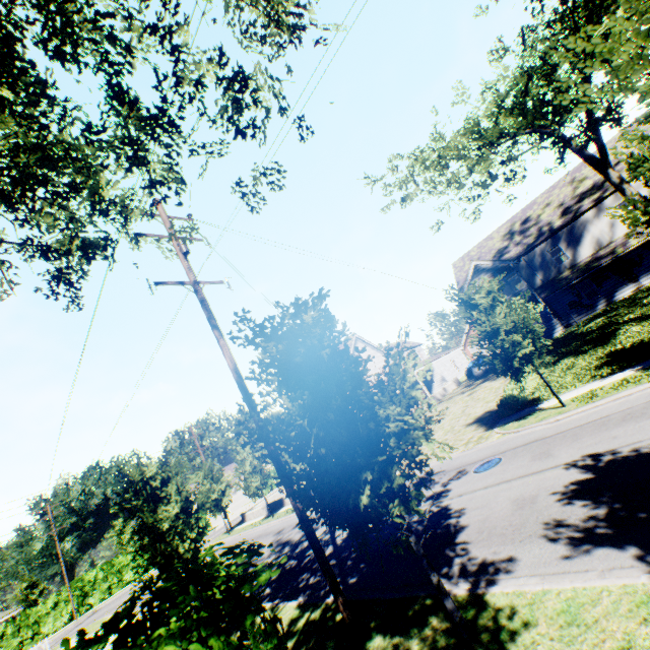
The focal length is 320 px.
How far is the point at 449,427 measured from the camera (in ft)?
69.2

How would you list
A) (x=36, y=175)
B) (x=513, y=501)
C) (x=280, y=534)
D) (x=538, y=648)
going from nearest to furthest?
(x=36, y=175), (x=538, y=648), (x=513, y=501), (x=280, y=534)

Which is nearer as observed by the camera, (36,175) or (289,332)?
(36,175)

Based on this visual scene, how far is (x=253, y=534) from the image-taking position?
24688 millimetres

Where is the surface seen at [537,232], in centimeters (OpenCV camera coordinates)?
(1806, -789, 2758)

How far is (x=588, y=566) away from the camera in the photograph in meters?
5.21

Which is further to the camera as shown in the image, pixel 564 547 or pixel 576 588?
pixel 564 547

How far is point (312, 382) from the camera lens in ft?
17.9

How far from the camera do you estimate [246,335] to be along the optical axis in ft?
22.1

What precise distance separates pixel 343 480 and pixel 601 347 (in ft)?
60.4

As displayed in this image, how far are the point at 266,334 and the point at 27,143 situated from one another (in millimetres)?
4583

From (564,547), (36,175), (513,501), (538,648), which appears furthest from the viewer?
(513,501)

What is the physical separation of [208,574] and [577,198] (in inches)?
1325

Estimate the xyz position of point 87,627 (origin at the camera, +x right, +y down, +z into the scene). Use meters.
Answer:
(-18.30, 23.31, 25.08)

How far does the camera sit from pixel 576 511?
6.63 meters

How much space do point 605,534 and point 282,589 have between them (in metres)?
10.1

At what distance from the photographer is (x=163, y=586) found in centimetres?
357

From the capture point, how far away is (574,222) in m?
25.3

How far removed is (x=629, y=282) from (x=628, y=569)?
87.8 feet

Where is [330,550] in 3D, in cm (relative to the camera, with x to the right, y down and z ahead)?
(21, 850, 1222)

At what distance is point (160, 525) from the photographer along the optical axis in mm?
12703

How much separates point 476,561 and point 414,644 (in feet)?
7.39

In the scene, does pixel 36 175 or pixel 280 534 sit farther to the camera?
pixel 280 534
